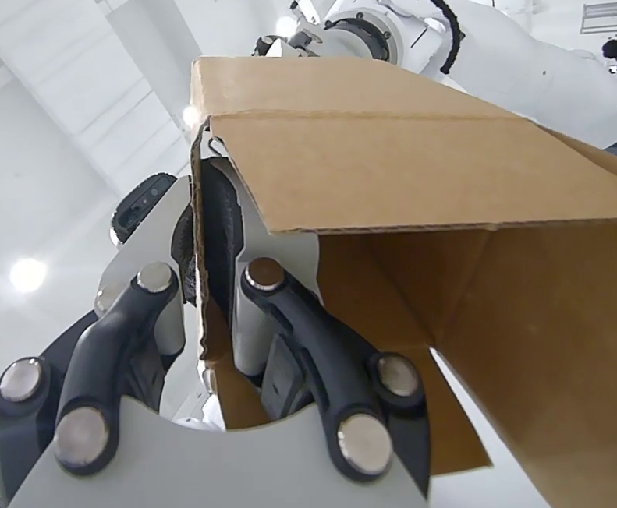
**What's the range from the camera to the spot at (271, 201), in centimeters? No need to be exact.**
About 9 cm.

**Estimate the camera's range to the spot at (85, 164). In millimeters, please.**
It's roughly 2965 mm from the lens.

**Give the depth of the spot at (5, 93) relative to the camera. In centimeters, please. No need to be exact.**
Looks like 234 cm.

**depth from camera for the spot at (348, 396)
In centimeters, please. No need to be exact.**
That's 8 cm.

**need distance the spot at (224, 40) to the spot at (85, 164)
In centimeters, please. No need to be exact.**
Estimated: 209 cm.

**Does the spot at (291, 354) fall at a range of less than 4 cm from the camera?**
no

